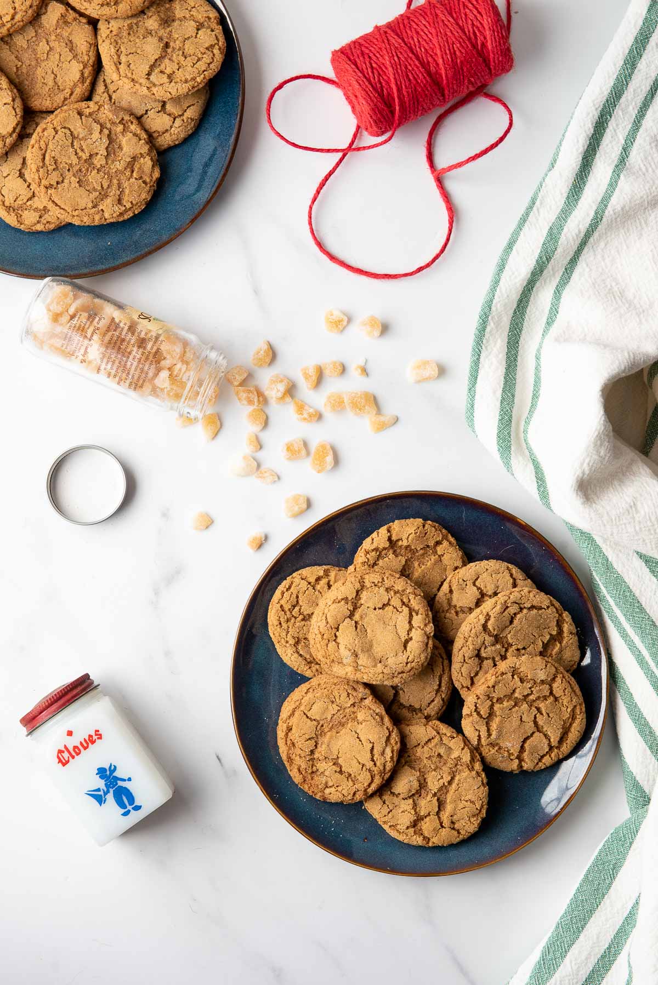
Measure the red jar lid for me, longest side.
4.3 cm

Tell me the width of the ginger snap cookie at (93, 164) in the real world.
6.8 cm

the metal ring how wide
4.5 cm

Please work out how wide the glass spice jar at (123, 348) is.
4.2 cm

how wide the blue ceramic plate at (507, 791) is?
20.2 cm

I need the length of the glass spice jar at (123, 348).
10.8 cm

